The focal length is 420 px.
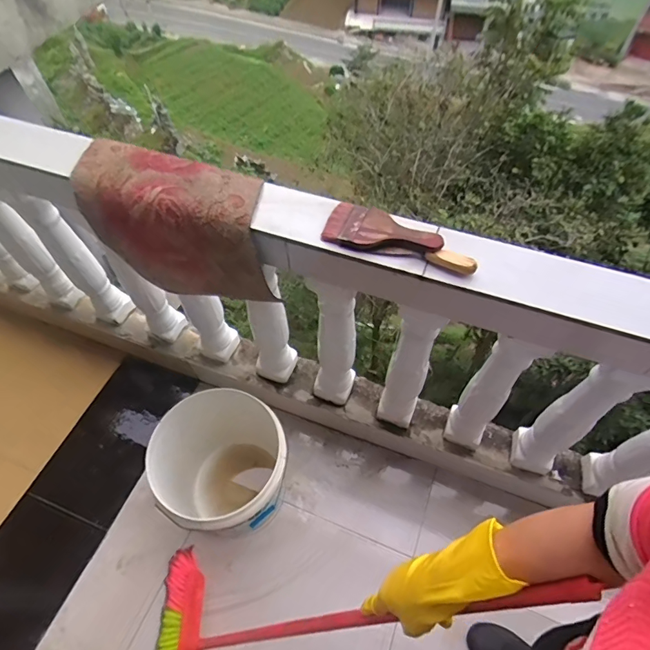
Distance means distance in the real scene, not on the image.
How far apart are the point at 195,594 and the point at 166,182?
1.005m

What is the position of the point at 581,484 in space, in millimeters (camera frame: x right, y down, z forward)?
(682, 424, 1129)

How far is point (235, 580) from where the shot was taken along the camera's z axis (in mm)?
1137

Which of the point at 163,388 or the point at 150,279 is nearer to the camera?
the point at 150,279

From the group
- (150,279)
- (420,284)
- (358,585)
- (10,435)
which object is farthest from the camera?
(10,435)

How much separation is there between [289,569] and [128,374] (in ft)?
2.969

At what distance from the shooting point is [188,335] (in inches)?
54.63

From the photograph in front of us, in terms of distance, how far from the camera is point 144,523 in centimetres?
120.4

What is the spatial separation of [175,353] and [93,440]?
355 mm

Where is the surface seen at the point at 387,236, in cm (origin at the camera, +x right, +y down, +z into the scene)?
(10.1, -14.3, 69.1)

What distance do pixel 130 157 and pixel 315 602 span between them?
116.7 cm

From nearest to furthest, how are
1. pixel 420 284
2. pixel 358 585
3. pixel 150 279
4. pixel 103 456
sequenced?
pixel 420 284
pixel 150 279
pixel 358 585
pixel 103 456

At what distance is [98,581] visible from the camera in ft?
3.773

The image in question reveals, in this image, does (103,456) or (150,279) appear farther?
(103,456)

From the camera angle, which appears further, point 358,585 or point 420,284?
point 358,585

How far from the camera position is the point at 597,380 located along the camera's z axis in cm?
78.1

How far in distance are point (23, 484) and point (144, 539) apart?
46.2cm

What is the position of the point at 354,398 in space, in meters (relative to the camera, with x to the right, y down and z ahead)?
(0.088, 0.220, 1.277)

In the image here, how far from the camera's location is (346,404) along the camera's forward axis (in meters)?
1.262

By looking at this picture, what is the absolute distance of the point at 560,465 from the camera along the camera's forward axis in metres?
1.159

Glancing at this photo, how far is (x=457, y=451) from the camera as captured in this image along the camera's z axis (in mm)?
1196

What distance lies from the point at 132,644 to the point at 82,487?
1.436 feet

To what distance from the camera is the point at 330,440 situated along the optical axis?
4.590ft
